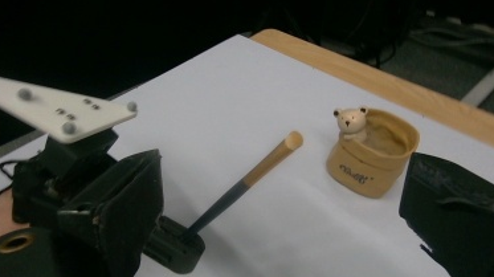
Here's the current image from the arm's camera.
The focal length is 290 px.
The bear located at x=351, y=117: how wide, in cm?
2.6

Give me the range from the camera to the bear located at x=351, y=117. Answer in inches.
11.2

